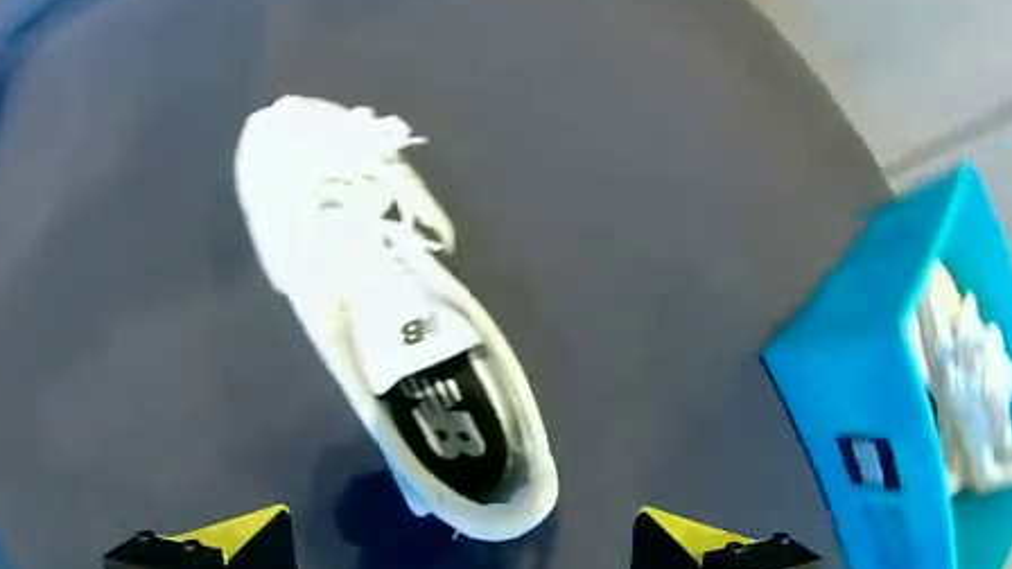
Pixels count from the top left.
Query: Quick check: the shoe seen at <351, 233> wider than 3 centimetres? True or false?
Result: True
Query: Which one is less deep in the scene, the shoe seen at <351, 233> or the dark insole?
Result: The shoe
